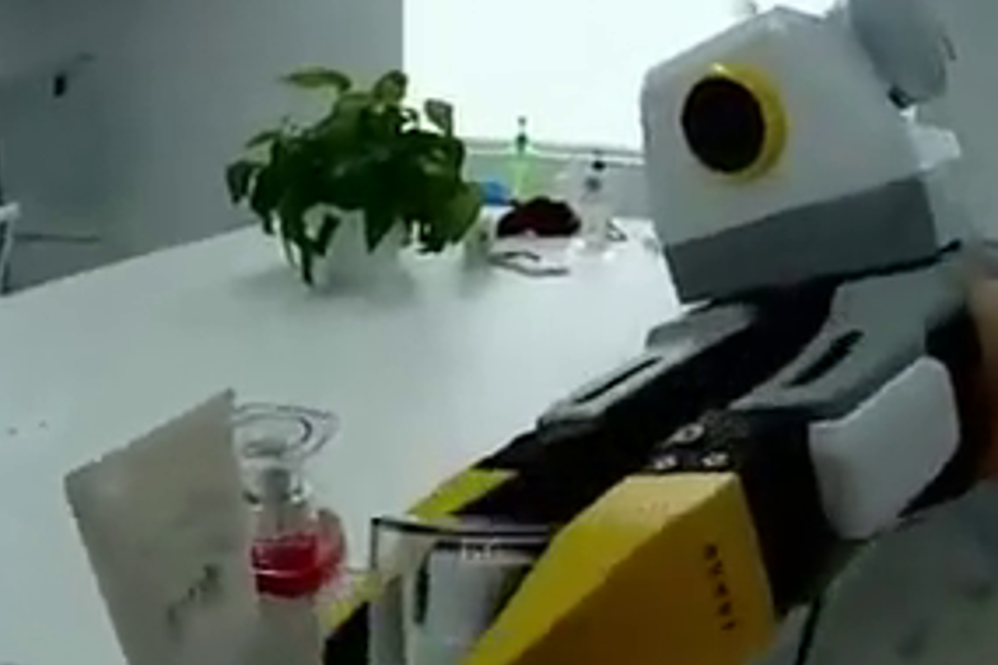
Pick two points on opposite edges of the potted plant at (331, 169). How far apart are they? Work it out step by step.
Real size ≈ 36.2 cm
Edge pixels: (229, 195), (457, 139)
Apparent size = √((457 − 229)² + (195 − 139)²) = 235 px
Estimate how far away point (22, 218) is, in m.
3.18
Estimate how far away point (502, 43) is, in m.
2.34
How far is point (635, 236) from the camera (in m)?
1.64
